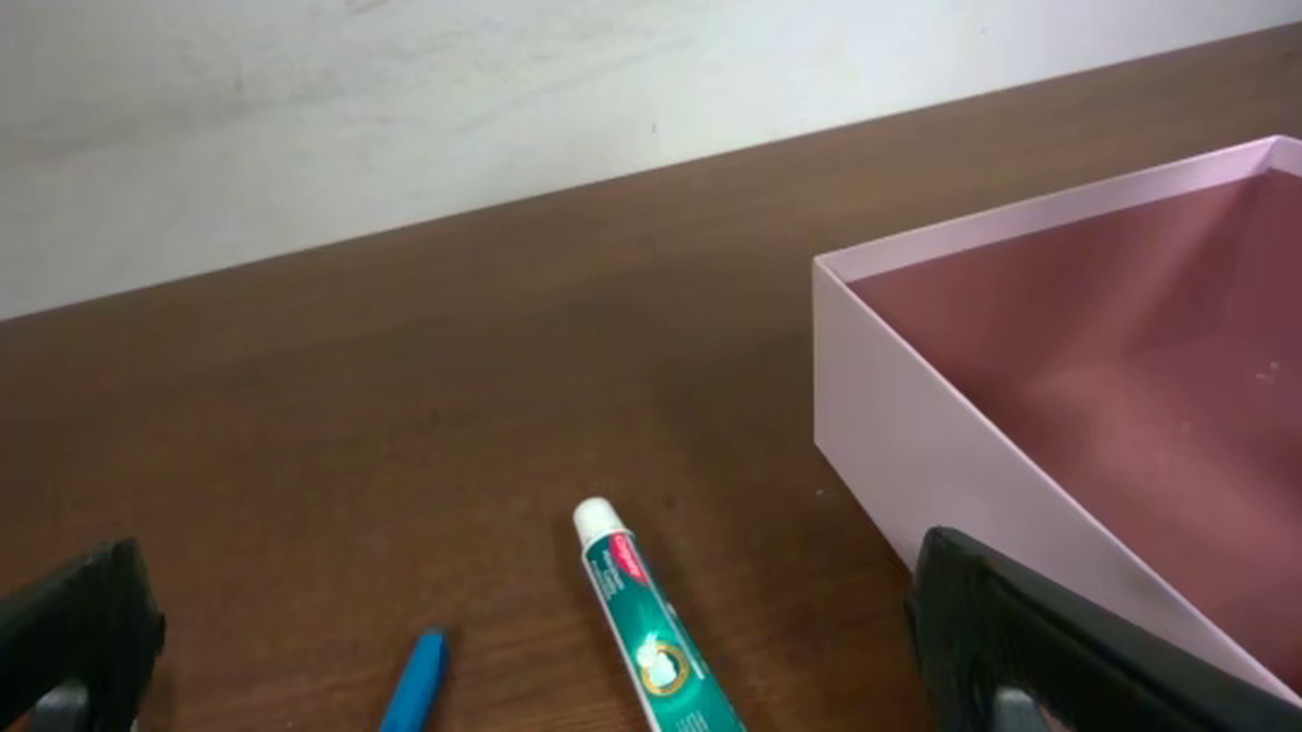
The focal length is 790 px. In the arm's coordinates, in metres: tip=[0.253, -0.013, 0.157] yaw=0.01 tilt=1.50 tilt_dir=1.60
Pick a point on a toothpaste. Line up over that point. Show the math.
Toothpaste: pixel (677, 692)
Going straight down, the gripper lands: below the image
Offset right in the image ≈ 0.015 m
Offset up in the image ≈ 0.079 m
Image right, in the arm's axes = (cos(yaw), sin(yaw)) = (cos(0.01), sin(0.01)) = (1.000, 0.010)
Image up, in the arm's axes = (-sin(yaw), cos(yaw)) = (-0.010, 1.000)
Move = offset right × image right + offset up × image up = 0.015 × (1.000, 0.010) + 0.079 × (-0.010, 1.000) = (0.014, 0.079) m
Goal = tip + move = (0.253, -0.013) + (0.014, 0.079) = (0.267, 0.066) m
Distance to move = √(0.014² + 0.079²) = 0.080 m
Lined up to begin with (within 0.02 m)? 0.080 ≥ 0.02, so no
